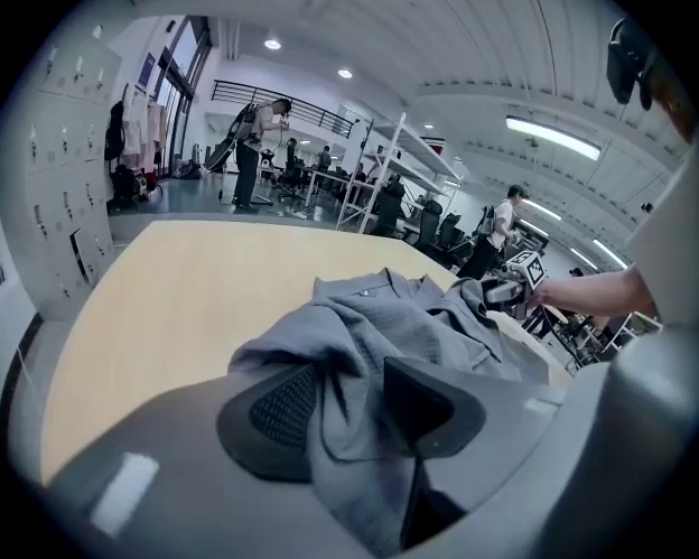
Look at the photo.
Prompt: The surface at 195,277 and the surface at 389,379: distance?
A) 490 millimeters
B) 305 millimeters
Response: B

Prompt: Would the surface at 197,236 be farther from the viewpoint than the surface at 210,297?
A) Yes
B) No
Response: A

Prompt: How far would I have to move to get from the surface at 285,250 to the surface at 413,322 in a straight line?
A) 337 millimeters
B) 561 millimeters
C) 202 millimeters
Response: A

